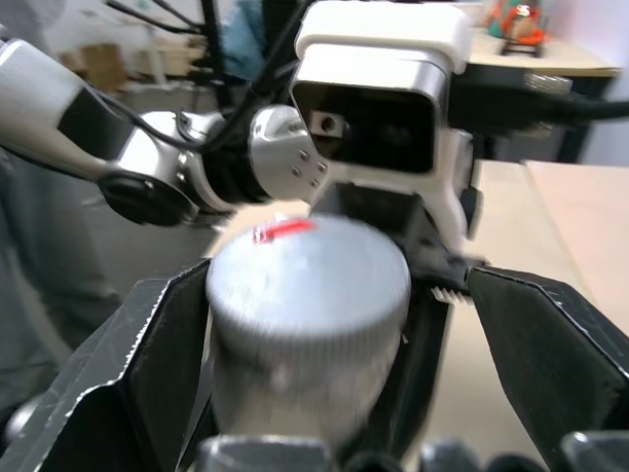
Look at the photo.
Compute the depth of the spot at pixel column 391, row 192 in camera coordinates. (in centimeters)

14.8 cm.

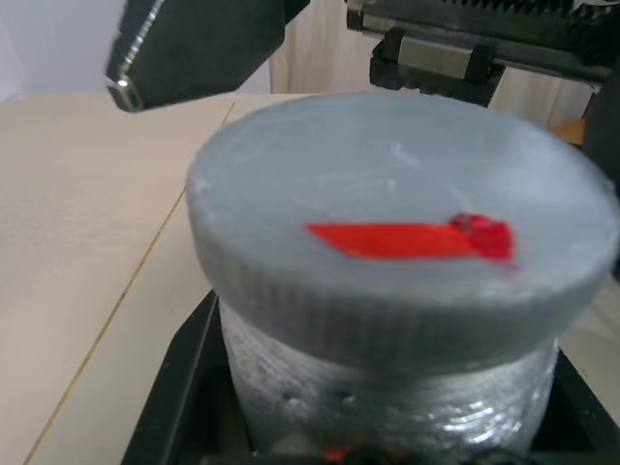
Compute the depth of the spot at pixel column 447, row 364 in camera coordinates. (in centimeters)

5.4 cm.

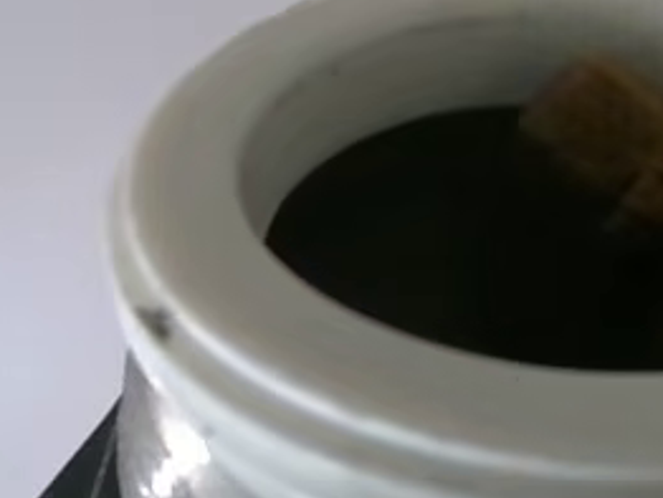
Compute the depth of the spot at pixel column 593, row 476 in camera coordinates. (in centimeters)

5.5 cm.

